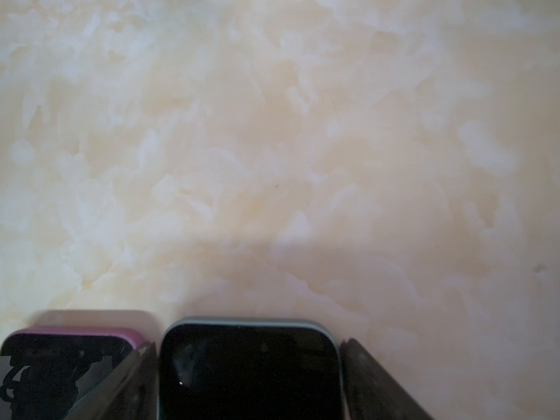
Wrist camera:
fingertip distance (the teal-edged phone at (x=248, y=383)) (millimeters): 9
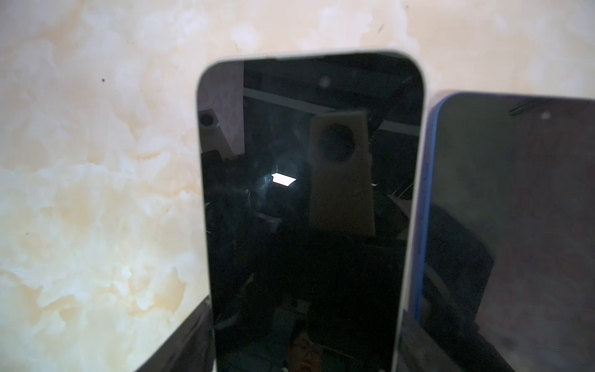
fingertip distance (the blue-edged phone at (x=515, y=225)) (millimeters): 102
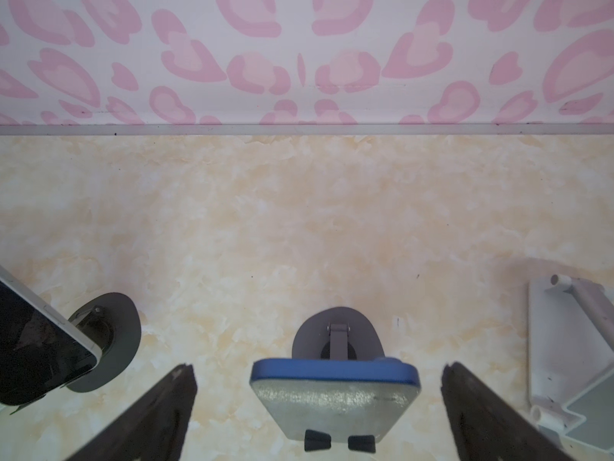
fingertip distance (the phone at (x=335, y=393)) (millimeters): 23
